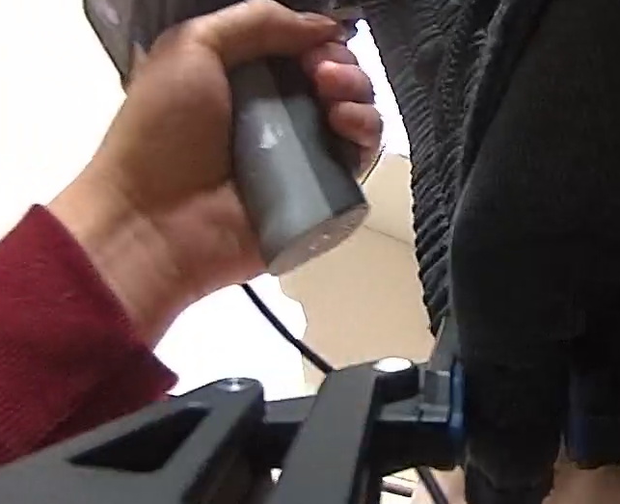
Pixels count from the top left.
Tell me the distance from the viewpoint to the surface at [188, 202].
Maybe 24.7 cm.
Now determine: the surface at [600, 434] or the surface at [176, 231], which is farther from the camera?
The surface at [176, 231] is further away.
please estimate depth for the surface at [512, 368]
Somewhere near 10.2 cm.
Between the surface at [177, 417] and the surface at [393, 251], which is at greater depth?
The more distant is the surface at [393, 251].
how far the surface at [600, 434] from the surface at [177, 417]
They're about 5.5 cm apart.
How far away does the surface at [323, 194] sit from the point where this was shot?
Looks like 23.4 cm.
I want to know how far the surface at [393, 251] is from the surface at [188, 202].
Roughly 119.3 cm in a straight line.
